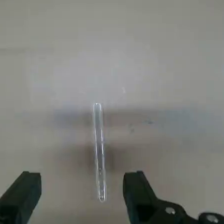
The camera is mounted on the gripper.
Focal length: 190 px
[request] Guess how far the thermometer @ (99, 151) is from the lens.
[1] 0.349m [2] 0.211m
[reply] 1
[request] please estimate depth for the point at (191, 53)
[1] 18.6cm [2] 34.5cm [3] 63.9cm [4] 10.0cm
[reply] 2
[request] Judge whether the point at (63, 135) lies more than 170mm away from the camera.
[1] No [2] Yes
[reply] 2
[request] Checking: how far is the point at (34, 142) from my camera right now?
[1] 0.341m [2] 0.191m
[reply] 1
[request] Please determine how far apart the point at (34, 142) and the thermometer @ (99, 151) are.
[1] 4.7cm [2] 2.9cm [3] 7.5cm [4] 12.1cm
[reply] 4
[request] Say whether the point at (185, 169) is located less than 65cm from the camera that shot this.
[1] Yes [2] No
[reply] 1
